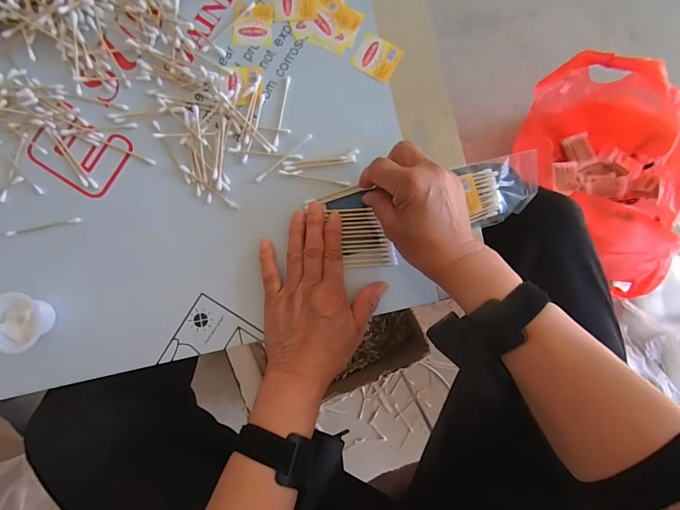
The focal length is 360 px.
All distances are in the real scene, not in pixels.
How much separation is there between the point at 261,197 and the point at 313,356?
0.538ft

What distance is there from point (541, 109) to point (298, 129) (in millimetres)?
558

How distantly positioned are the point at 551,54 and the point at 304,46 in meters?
0.74

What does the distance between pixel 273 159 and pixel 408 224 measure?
0.16m

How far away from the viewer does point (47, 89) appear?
354 mm

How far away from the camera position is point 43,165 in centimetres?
35.1

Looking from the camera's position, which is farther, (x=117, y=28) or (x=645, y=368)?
(x=645, y=368)

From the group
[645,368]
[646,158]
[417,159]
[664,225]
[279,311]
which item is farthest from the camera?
[646,158]

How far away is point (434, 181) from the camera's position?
277mm

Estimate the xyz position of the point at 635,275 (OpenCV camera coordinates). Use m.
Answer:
(0.510, 0.035, 0.614)

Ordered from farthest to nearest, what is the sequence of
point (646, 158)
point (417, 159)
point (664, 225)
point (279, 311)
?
1. point (646, 158)
2. point (664, 225)
3. point (279, 311)
4. point (417, 159)

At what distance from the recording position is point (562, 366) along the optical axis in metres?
0.23

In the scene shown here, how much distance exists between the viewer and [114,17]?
361 millimetres

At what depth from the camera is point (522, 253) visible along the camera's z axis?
1.086ft

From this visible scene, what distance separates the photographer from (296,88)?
0.36 meters

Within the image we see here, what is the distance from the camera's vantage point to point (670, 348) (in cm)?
56.7

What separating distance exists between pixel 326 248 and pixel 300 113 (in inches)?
5.57

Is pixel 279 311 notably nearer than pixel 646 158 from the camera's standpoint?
Yes

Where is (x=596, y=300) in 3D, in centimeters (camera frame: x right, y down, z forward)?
(22.6, 4.0, 31.4)

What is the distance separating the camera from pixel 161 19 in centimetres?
36.1

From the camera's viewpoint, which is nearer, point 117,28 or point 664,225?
point 117,28

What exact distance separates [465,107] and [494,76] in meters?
0.09

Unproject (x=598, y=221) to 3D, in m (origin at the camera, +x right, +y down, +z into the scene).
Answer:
(0.496, -0.064, 0.683)
